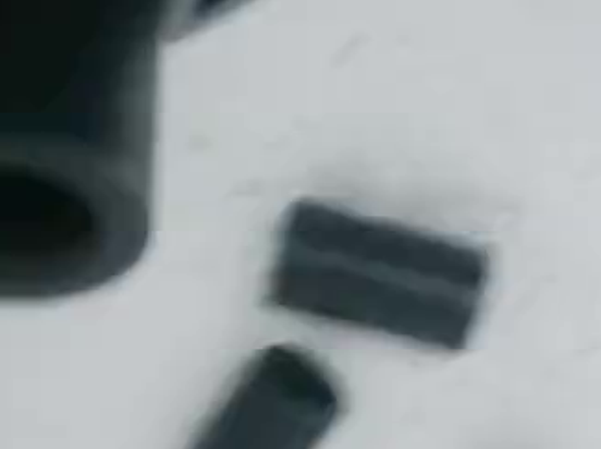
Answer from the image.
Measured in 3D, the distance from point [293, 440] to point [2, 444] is 8.6 centimetres.
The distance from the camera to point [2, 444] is 24.6 centimetres.
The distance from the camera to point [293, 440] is 24.0 centimetres.
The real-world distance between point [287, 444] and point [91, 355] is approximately 6.7 centimetres.
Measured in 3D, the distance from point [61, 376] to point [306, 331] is 7.7 centimetres.
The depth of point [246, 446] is 24.0 centimetres.
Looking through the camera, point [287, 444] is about 24.0 centimetres away.
